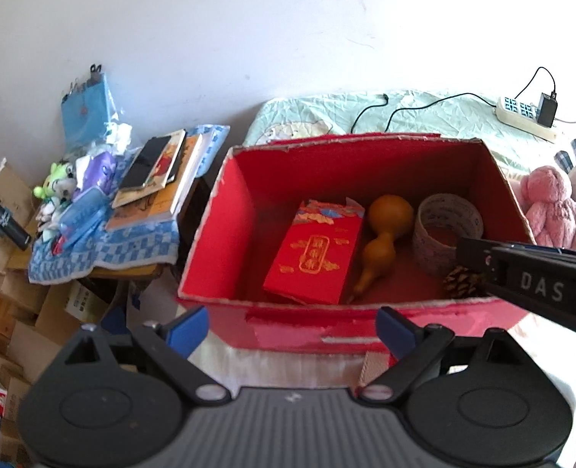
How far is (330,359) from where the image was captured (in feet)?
0.895

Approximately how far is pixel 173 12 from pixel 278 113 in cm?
38.1

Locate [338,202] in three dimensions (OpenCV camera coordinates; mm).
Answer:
(66, -41, 362)

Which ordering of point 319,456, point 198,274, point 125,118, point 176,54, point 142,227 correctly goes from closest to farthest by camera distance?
point 319,456 < point 198,274 < point 142,227 < point 176,54 < point 125,118

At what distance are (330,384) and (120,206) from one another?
0.536 meters

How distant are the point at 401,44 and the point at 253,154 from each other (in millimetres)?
486

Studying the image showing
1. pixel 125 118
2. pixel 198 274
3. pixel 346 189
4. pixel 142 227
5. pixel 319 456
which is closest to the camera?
pixel 319 456

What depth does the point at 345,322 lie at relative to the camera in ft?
0.600

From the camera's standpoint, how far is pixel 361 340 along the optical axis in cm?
22.2

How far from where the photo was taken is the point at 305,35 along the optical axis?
20.73 inches

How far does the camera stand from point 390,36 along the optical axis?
49.3cm

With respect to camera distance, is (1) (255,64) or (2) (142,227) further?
(1) (255,64)

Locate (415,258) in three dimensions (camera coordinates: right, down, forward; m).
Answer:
(0.149, 0.029, 0.309)

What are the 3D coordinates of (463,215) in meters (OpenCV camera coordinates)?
(0.215, -0.024, 0.302)

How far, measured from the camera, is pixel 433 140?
0.873ft

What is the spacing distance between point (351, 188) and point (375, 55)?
42.5 cm

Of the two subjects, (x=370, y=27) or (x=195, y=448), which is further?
(x=370, y=27)

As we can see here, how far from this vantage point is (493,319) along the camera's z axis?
0.577ft

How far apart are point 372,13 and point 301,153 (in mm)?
448

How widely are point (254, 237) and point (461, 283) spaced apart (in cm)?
26.4

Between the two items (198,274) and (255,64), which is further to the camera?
(255,64)

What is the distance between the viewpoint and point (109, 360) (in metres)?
0.066

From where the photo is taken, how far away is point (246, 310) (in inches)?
7.72
